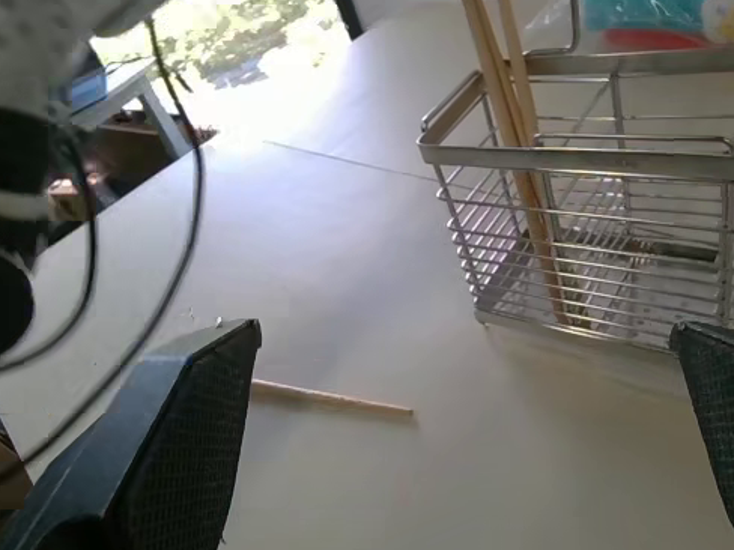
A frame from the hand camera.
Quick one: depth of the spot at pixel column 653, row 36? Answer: 0.519 m
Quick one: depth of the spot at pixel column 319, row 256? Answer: 0.506 m
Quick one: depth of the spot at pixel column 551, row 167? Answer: 0.249 m
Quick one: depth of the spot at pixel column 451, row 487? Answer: 0.301 m
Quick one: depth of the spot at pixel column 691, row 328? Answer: 0.095 m
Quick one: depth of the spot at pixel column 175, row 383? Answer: 0.071 m
